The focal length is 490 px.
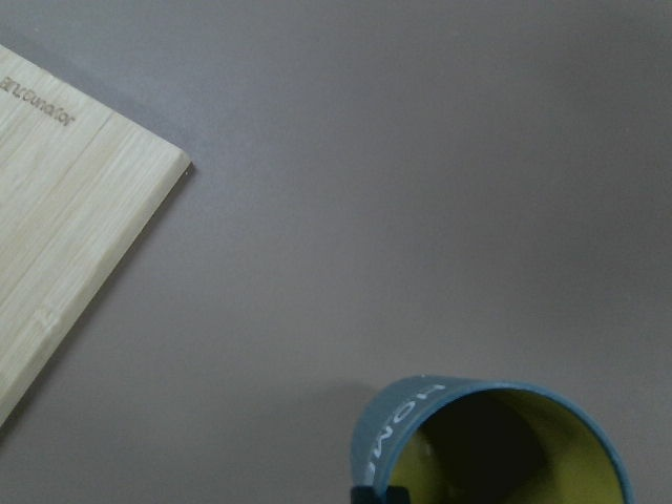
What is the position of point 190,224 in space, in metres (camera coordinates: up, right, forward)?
(0.019, -0.104, 0.343)

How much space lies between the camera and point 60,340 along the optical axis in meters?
0.322

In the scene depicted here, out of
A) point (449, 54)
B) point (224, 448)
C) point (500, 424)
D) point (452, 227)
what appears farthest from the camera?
point (449, 54)

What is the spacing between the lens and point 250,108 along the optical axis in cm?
36.4

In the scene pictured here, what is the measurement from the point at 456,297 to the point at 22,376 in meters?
0.283

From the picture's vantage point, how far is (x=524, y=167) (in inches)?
13.54

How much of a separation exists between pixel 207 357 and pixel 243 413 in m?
0.043

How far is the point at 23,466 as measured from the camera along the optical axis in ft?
1.008

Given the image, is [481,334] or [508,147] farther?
[508,147]

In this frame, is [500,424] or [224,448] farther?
[224,448]

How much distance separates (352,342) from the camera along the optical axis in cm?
31.9

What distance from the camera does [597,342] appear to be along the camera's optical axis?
312 mm

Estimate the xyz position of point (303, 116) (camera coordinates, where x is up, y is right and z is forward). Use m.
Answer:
(0.100, -0.025, 0.361)

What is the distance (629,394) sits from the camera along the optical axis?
0.303 meters

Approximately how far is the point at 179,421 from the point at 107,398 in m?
0.050

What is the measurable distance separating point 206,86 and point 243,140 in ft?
0.178

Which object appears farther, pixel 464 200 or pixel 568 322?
pixel 464 200

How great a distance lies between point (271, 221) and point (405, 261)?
0.098 metres

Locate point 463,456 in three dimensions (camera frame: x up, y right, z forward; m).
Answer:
(-0.110, 0.067, 0.258)

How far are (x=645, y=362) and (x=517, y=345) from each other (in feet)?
0.263

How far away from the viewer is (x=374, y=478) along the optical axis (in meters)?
0.167

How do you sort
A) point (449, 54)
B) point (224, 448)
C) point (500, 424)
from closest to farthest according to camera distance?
1. point (500, 424)
2. point (224, 448)
3. point (449, 54)

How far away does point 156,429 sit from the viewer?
1.017ft
